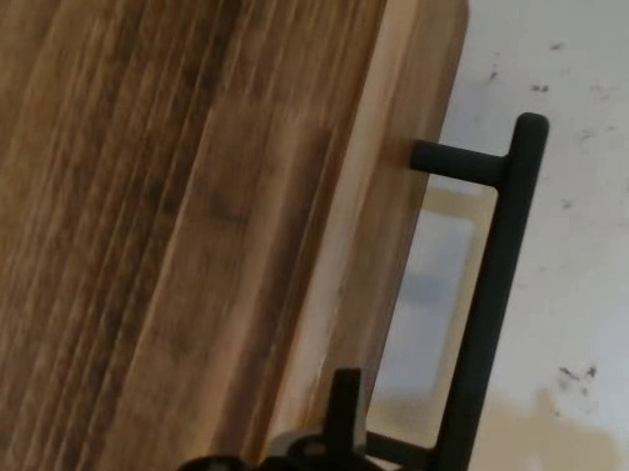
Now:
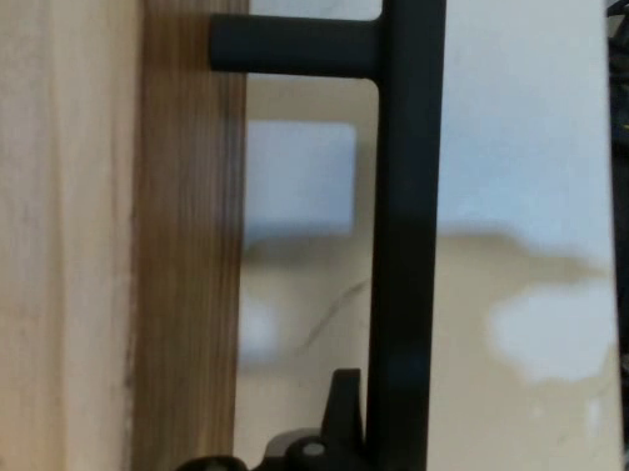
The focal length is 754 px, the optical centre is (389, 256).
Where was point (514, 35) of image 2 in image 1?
out of view
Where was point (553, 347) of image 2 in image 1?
out of view
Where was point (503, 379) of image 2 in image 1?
out of view
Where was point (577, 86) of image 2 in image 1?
out of view
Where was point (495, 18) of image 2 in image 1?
out of view
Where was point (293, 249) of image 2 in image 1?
out of view
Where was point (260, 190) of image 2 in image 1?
out of view
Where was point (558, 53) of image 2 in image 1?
out of view
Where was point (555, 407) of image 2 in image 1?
out of view
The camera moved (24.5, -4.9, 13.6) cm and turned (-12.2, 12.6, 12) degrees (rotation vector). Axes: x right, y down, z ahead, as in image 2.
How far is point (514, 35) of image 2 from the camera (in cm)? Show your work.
Same point in image 1: out of view, so can't triangulate
Depth: about 24.9 cm
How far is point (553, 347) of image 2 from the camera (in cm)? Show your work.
Same point in image 1: out of view, so can't triangulate
Depth: about 25.2 cm
